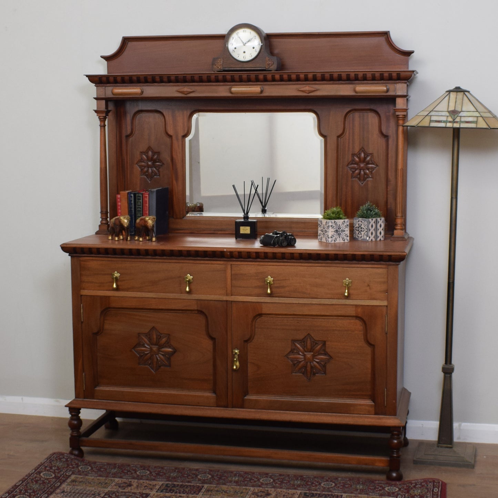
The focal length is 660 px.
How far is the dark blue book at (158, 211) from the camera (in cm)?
330.1
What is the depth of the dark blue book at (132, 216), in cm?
326.2
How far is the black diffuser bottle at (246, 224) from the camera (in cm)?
321.1
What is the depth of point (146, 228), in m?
3.156
